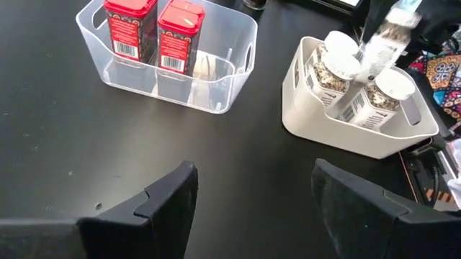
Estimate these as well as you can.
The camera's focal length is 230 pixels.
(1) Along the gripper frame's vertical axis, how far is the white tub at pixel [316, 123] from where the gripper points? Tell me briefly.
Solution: The gripper should go 1.5 in down.
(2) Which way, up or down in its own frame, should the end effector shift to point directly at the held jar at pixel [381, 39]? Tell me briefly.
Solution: You'd move up.
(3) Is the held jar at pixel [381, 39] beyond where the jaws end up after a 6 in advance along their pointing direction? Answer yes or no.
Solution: yes
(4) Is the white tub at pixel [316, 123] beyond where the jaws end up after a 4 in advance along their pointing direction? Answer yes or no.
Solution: yes
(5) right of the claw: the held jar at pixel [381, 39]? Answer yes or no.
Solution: yes
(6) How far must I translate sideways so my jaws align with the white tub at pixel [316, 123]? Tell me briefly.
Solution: Approximately 3.9 in to the right.
